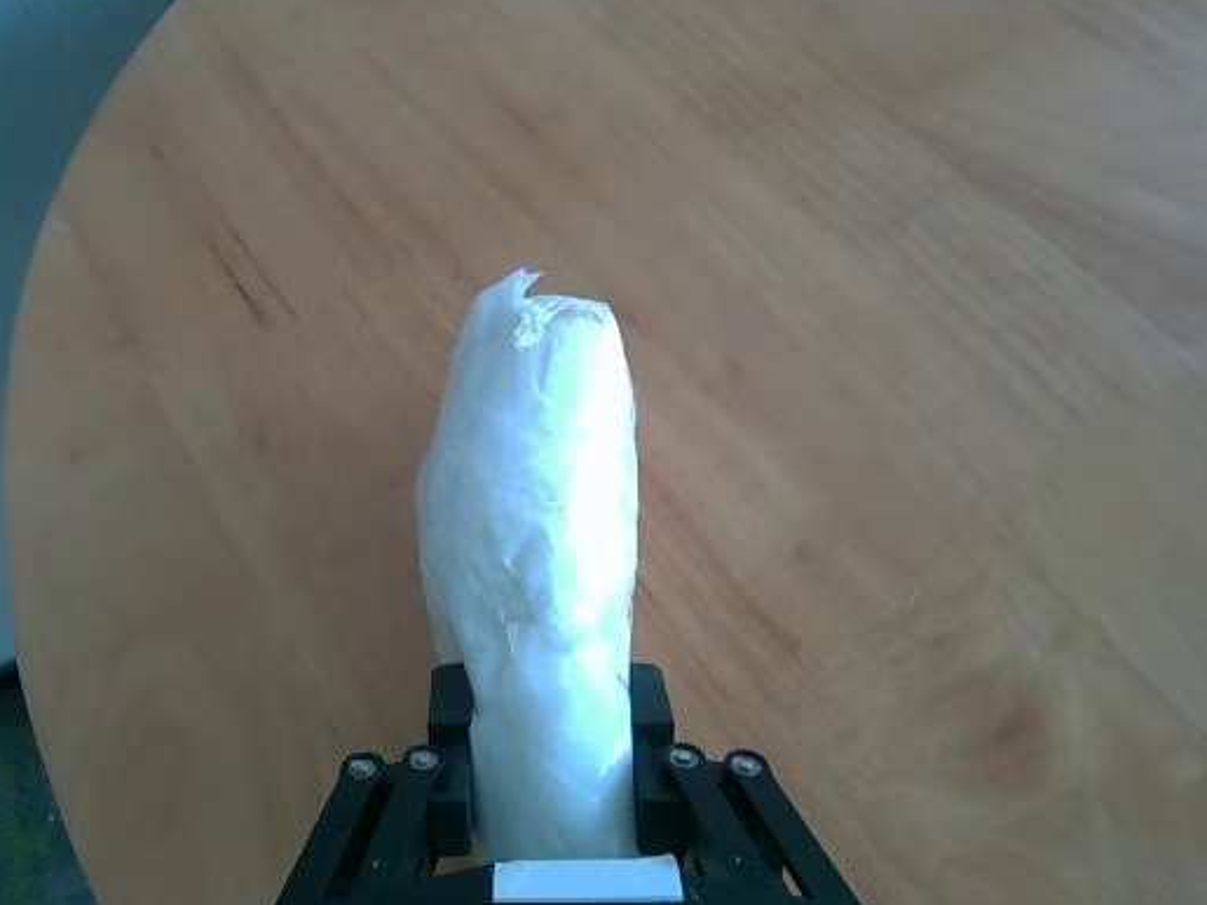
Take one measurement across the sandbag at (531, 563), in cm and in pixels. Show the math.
Physical size ≈ 4.1 cm
Edges: (420, 563), (636, 563)
Size in the image = 636 - 420 = 216 px
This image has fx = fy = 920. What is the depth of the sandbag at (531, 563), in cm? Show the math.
Depth = focal length * physical size / size in the image = 920 * 4.1 / 216 = 17.5 cm
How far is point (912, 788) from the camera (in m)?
0.19
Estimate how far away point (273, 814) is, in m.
0.19
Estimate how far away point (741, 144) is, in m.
0.28
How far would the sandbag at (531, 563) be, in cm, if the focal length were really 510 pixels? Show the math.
Depth = focal length * physical size / size in the image = 510 * 4.1 / 216 = 9.7 cm
